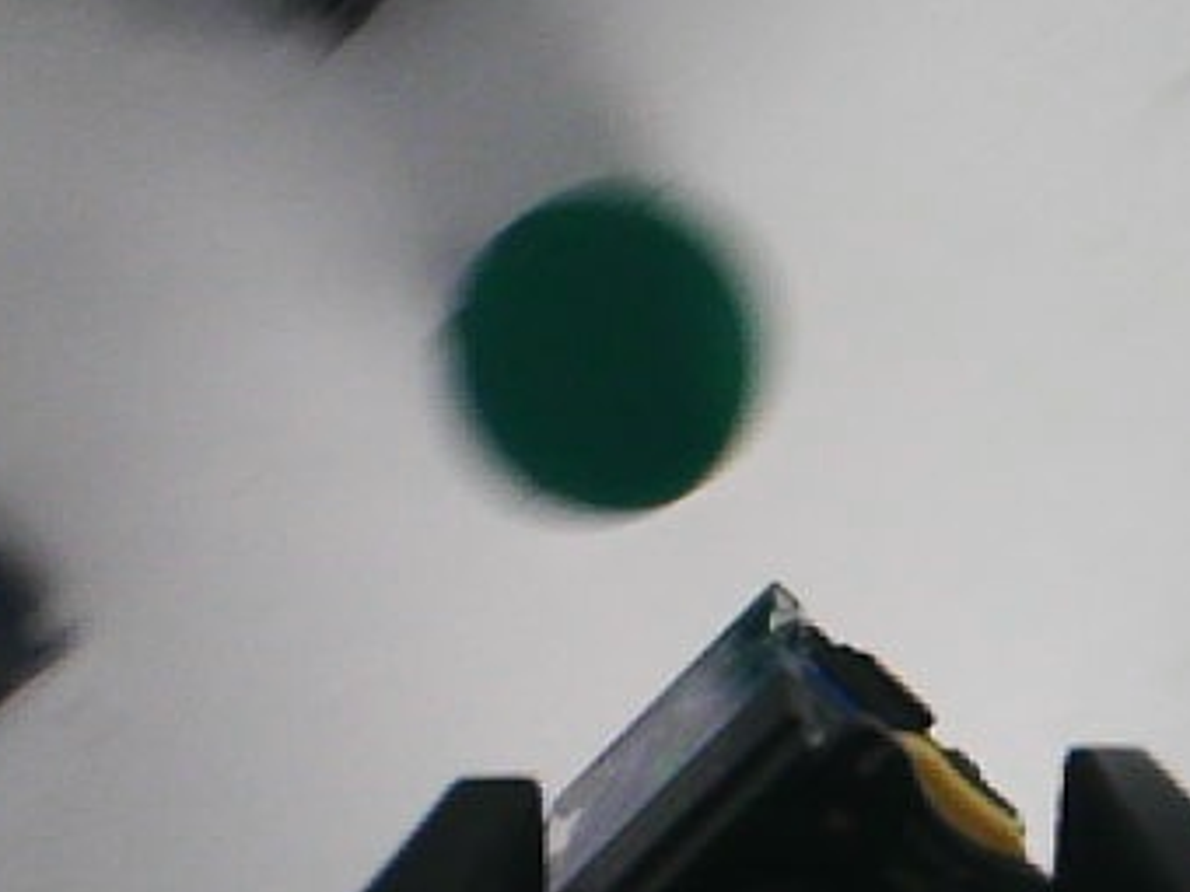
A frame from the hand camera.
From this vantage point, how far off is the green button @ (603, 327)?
Around 21cm.
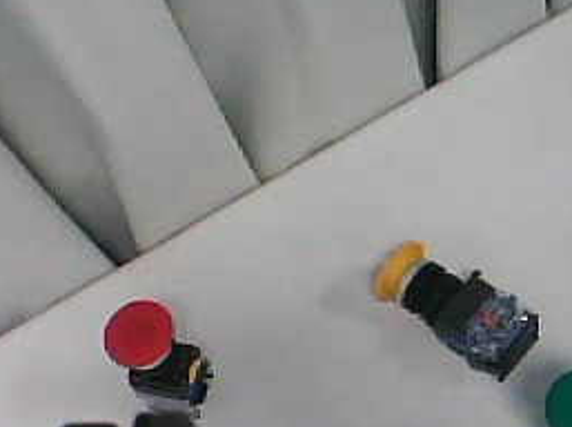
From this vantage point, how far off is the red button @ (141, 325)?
Around 57cm.
